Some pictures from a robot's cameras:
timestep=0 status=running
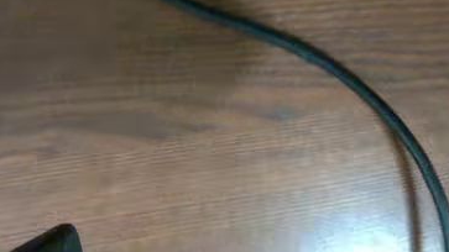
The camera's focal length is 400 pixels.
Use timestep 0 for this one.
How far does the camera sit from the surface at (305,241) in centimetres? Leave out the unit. 18.1
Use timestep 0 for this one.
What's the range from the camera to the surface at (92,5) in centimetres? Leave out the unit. 16.9
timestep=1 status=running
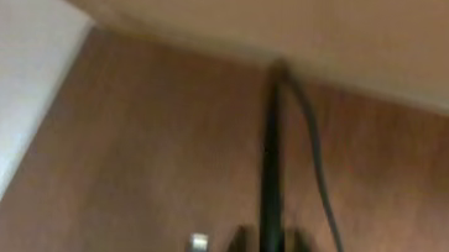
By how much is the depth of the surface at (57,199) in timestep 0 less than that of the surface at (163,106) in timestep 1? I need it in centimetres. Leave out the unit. 34.4
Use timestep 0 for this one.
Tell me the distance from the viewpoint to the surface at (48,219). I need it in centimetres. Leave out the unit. 17.7
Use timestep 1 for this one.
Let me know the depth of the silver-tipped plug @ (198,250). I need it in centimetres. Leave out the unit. 43.9
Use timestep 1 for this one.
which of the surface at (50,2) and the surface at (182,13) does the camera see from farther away surface at (50,2)
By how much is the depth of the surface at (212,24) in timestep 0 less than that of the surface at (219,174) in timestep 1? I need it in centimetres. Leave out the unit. 28.2
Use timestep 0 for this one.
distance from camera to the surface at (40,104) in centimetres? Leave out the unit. 17.2
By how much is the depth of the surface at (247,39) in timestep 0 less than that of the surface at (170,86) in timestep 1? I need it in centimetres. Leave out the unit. 35.4
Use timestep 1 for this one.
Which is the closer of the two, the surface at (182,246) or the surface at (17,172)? surface at (182,246)
